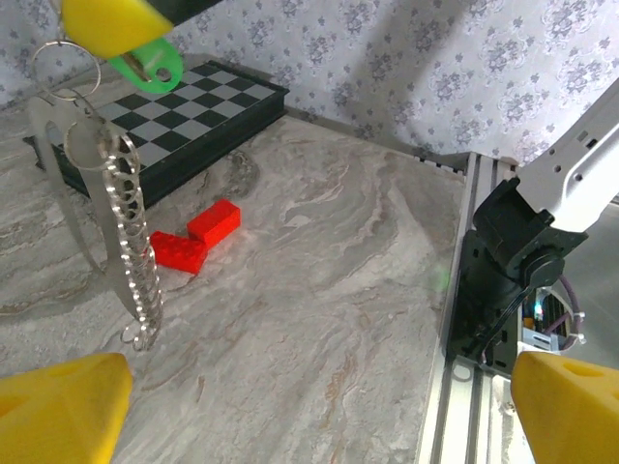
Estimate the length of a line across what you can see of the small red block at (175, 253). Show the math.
Physical size ≈ 3.5 cm
Opposite edges: (172, 268), (180, 237)
Apparent size = √((180 - 172)² + (268 - 237)²) = 32 px
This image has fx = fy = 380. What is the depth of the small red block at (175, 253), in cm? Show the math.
Depth = focal length · physical size / apparent size = 380 · 3.5 / 32 = 41.6 cm
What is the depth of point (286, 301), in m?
0.412
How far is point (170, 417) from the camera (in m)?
0.319
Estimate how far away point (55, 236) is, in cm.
43.3
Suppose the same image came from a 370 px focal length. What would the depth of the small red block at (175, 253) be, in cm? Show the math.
Depth = focal length · physical size / apparent size = 370 · 3.5 / 32 = 40.5 cm
